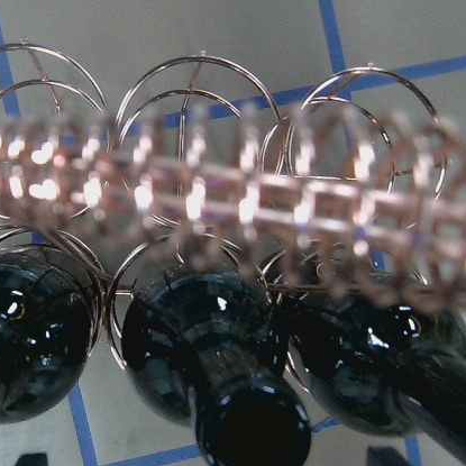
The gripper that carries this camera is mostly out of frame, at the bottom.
TCP advance needed to reach the bottle at (7, 322) - 29mm
wrist image vertical delta from the gripper's centerline to the bottle at (7, 322) - Up: 38mm
the bottle at (7, 322) horizontal offset from tool tip - Left: 68mm
